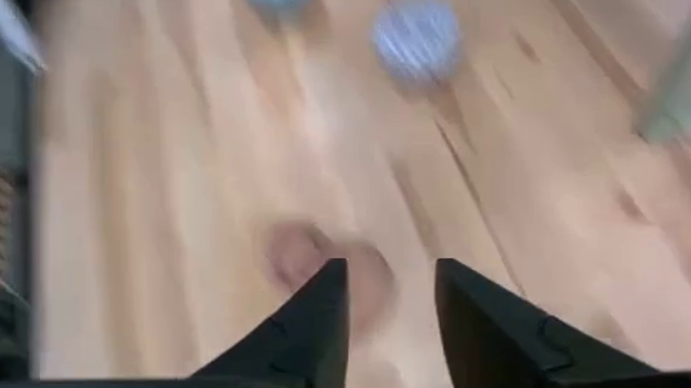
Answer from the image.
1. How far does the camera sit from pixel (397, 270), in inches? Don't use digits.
Twelve inches
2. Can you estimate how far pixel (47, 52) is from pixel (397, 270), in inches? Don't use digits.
Nineteen inches
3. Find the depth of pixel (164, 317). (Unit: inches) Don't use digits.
Fourteen inches
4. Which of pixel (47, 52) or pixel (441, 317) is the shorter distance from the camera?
Pixel (441, 317)
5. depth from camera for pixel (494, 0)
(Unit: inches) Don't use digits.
Fifteen inches
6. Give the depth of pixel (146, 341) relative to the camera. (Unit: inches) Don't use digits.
Fourteen inches
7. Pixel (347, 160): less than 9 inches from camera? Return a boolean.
False
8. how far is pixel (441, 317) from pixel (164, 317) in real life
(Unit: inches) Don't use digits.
Twelve inches
